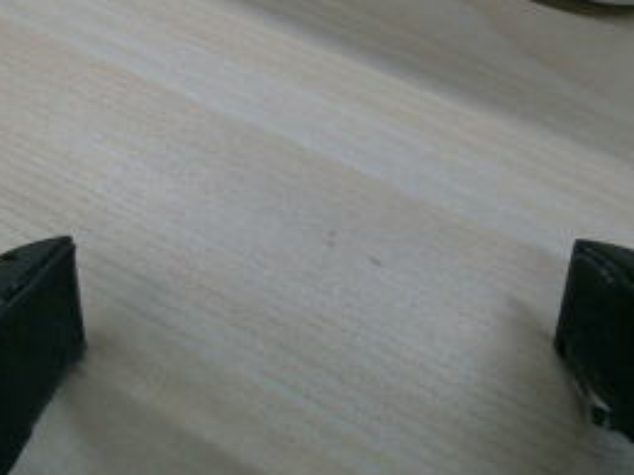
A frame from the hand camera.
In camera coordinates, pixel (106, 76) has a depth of 0.13 meters.
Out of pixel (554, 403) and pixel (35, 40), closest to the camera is pixel (554, 403).
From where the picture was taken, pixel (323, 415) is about 0.10 meters away.
